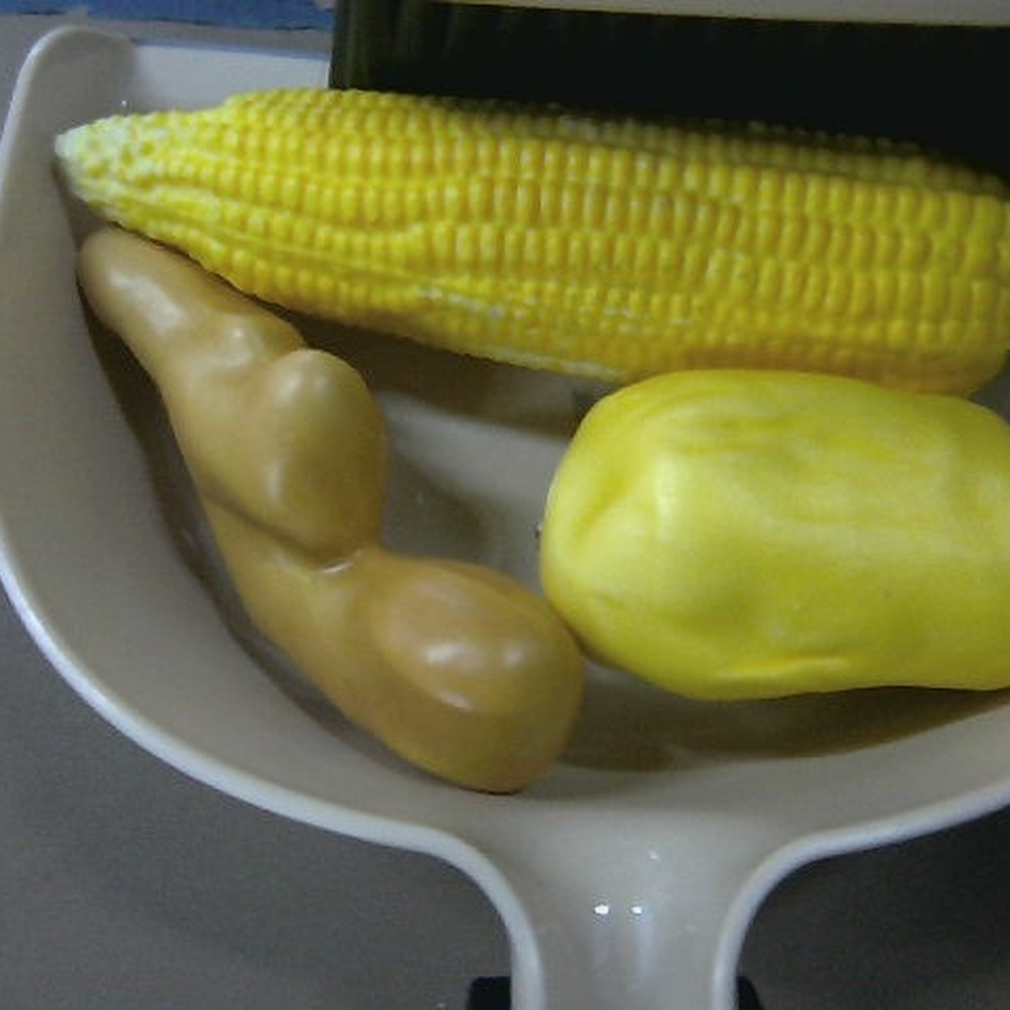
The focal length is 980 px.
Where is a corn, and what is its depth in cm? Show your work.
Location: (619, 251)
Edge pixels: (544, 366), (565, 112)
Size in the image = √((565 − 544)² + (366 − 112)²) = 255 px
True size ≈ 4.5 cm
Distance from the camera = focal length × true size / size in the image = 980 × 4.5 / 255 = 17.3 cm
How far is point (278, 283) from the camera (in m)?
0.182
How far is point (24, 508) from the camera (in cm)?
16.6
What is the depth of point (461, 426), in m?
0.207
